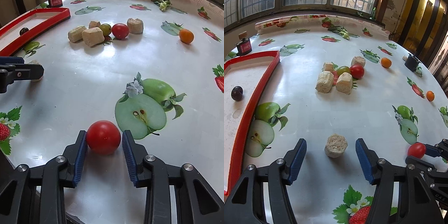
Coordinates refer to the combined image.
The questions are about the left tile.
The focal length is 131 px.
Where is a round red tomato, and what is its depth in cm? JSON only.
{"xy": [103, 137], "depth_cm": 10.1}
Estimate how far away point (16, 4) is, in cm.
120.8
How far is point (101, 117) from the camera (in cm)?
14.2
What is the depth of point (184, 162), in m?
0.107
